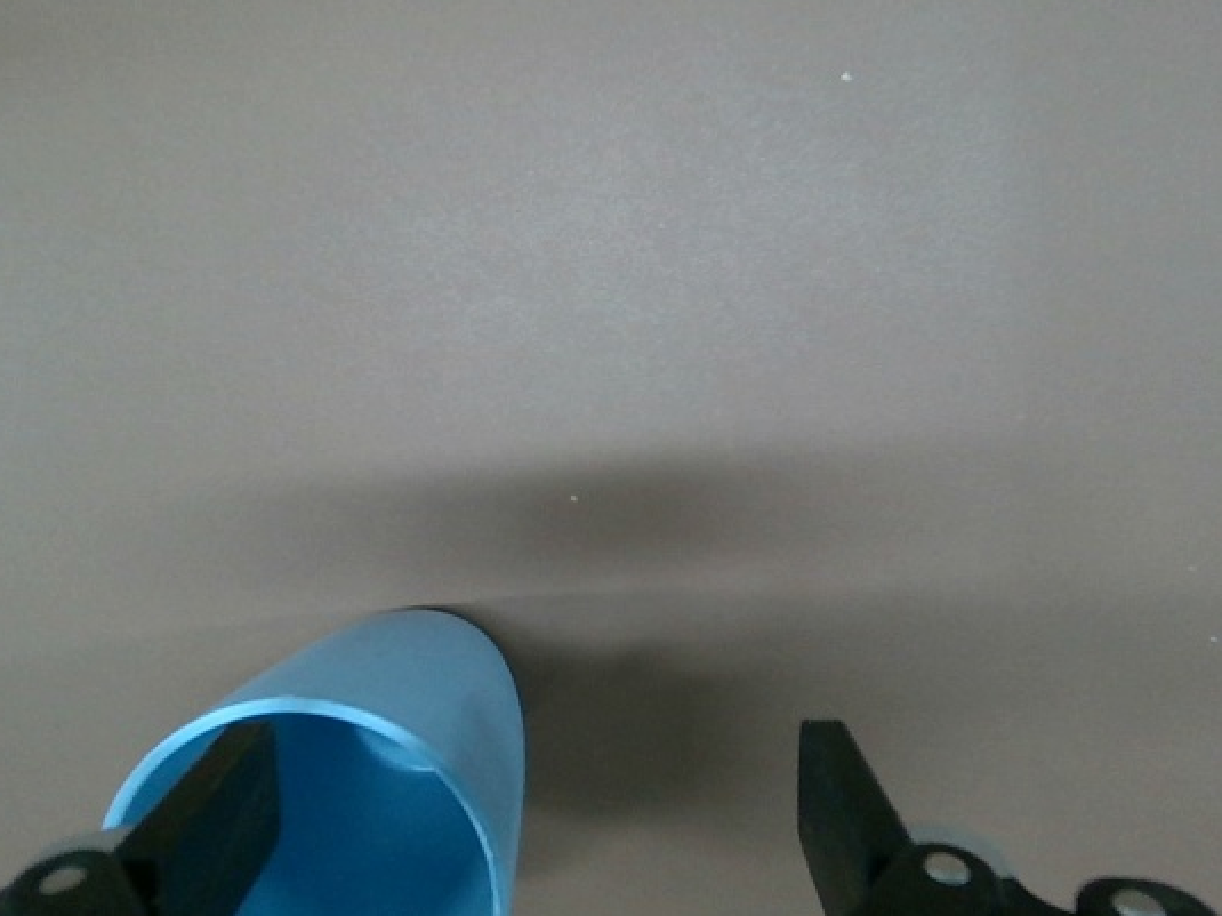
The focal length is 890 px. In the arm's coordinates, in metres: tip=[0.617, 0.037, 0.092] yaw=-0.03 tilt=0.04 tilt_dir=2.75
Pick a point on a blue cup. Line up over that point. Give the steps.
Blue cup: pixel (394, 716)
Where the gripper would land: (575, 594)
Error right in the picture ≈ -0.029 m
Error up in the picture ≈ 0.002 m
Picture right, in the arm's axes = (cos(yaw), sin(yaw)) = (cos(-0.03), sin(-0.03)) = (1.000, -0.030)
Picture up, in the arm's axes = (-sin(yaw), cos(yaw)) = (0.030, 1.000)
Move = error right × picture right + error up × picture up = -0.029 × (1.000, -0.030) + 0.002 × (0.030, 1.000) = (-0.029, 0.003) m
Target = tip + move = (0.617, 0.037) + (-0.029, 0.003) = (0.588, 0.040) m
Distance to move = √((-0.029)² + 0.003²) = 0.029 m
Lined up before the move (within 0.02 m)? 0.029 ≥ 0.02, so no
